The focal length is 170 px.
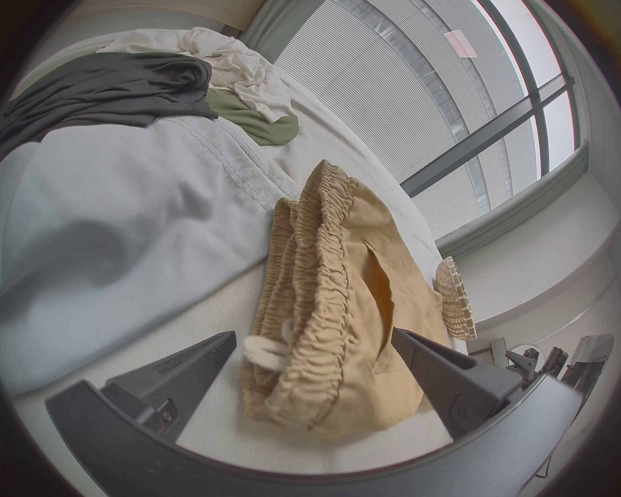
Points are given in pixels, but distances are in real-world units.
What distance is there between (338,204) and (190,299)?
0.106 meters

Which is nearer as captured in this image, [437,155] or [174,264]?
[174,264]

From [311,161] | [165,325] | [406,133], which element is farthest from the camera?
[406,133]

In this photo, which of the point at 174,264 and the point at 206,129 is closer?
the point at 174,264

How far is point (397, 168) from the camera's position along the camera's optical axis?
1.164 m

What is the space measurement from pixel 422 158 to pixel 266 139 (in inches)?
55.37

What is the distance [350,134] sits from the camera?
2.409ft

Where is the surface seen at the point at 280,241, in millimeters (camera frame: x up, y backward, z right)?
(5, -118, -21)

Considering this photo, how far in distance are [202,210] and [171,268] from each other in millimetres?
39

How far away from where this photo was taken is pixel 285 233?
11.9 centimetres

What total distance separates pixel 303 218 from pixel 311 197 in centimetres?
1.9

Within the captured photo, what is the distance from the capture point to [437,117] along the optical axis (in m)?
0.799

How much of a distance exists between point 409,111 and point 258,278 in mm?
1380

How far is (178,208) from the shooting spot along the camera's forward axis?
0.076 meters

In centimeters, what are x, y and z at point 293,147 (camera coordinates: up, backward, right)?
(15.5, -23.2, -2.6)

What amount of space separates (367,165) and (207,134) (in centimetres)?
52.8

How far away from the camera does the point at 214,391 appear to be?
63mm

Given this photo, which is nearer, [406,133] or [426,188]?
[406,133]

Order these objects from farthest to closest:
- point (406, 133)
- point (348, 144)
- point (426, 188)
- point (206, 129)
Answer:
1. point (426, 188)
2. point (406, 133)
3. point (348, 144)
4. point (206, 129)

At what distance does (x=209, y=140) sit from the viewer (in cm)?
9.5

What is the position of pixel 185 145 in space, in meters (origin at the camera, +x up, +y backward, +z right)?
(0.065, -0.080, -0.078)

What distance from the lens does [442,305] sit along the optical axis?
0.373 metres

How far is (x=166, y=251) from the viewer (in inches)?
2.83
